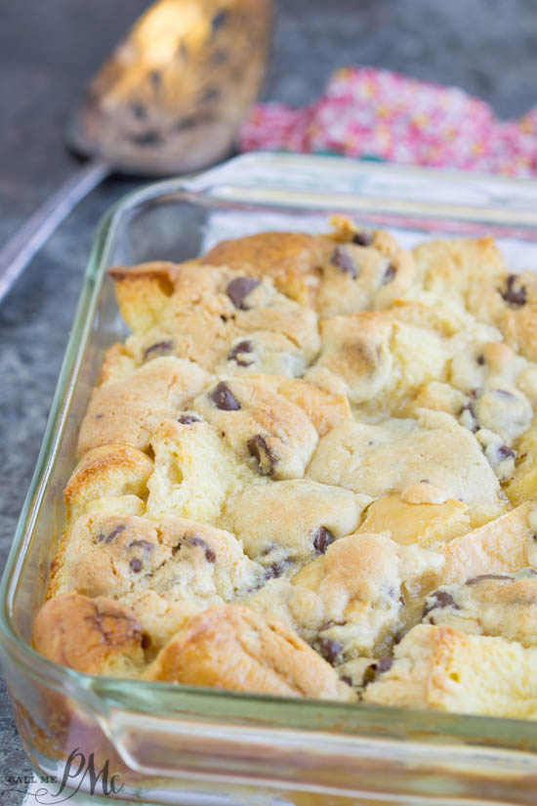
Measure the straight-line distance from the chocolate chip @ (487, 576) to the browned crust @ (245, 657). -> 7.3 centimeters
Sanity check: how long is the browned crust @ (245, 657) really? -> 4.7 centimeters
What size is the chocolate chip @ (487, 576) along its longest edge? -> 1.2 centimeters
